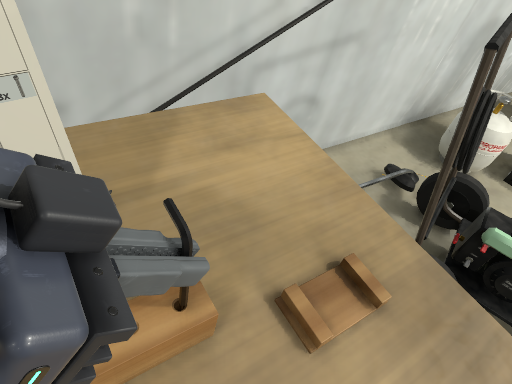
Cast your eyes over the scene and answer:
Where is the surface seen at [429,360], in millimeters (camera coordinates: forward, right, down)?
(345, 170, 165)

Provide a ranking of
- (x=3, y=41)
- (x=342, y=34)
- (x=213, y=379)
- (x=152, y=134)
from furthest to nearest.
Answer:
(x=342, y=34), (x=152, y=134), (x=213, y=379), (x=3, y=41)

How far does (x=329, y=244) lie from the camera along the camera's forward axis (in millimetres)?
422

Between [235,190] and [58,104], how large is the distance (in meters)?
0.80

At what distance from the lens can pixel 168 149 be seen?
483 mm

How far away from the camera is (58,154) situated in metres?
0.30

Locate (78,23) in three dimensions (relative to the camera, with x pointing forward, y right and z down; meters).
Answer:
(0.884, -0.444, -0.422)

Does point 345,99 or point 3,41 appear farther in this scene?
point 345,99

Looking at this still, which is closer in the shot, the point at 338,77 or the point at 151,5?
the point at 151,5

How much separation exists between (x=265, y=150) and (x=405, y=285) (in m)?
0.26

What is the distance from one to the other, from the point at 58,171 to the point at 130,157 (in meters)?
0.32

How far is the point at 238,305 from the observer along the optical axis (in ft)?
1.14

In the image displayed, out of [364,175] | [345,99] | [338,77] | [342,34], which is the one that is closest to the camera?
[342,34]

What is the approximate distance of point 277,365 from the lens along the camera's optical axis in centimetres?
31.5

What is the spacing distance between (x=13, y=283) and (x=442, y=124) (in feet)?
9.08

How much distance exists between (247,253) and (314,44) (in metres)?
1.20

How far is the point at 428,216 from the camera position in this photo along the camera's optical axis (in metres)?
1.17

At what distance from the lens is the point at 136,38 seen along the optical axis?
998 millimetres

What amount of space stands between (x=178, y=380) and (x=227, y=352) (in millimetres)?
47

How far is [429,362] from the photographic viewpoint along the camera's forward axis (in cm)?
34.4

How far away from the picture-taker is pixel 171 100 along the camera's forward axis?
3.150 ft

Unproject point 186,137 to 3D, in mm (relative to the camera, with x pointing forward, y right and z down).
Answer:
(508, -100, -78)
